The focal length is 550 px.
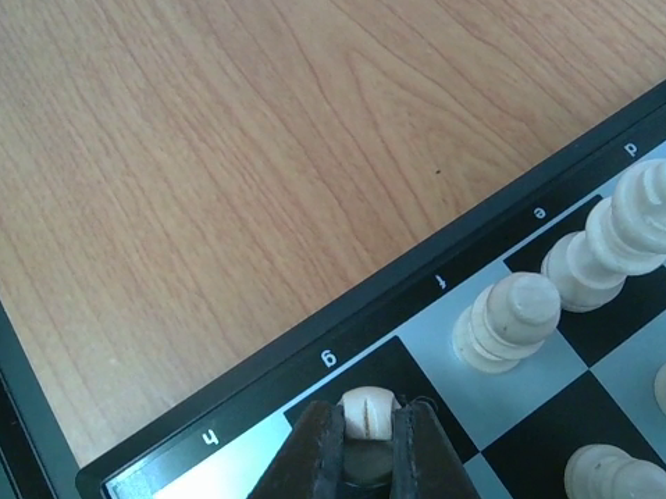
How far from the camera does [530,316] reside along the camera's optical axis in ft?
0.28

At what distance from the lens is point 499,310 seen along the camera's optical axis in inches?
3.53

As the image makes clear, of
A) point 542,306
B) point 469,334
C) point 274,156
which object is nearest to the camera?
point 542,306

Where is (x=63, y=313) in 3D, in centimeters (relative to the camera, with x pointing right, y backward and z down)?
(-7.3, -15.2, 1.7)

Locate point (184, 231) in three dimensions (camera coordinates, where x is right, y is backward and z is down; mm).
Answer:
(-42, -157, -5)

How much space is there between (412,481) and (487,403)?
0.06m

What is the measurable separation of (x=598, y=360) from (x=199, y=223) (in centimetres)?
11.0

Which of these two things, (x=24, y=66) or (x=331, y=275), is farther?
(x=24, y=66)

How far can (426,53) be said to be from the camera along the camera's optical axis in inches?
6.74

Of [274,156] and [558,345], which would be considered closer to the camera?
[558,345]

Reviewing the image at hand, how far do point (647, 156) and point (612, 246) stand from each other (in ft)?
0.19

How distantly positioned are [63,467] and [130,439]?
0.148 feet

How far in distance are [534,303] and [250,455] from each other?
0.07 meters

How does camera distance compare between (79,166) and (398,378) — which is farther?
(79,166)

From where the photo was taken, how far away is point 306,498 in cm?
6.2

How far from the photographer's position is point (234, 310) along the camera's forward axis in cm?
14.9

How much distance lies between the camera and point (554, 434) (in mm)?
117

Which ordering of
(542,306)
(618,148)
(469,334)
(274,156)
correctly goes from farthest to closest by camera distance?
(274,156)
(618,148)
(469,334)
(542,306)

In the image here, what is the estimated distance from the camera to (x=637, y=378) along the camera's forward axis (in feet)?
0.39

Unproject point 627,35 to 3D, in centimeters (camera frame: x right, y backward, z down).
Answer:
(9.5, -16.8, -6.9)

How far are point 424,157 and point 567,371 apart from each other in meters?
0.07

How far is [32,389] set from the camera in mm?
160

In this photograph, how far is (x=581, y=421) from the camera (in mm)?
117
